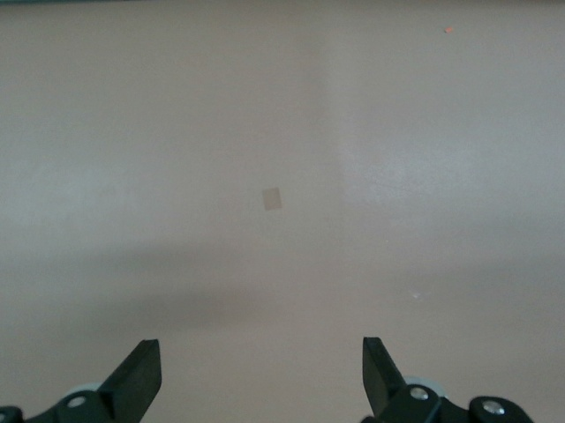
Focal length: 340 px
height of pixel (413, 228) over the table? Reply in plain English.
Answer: Pixel (413, 228) is 0 mm above the table.
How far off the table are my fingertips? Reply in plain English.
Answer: The fingertips are 312 mm off the table.
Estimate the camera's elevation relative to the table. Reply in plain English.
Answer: The lens's height over the table is 474 mm.
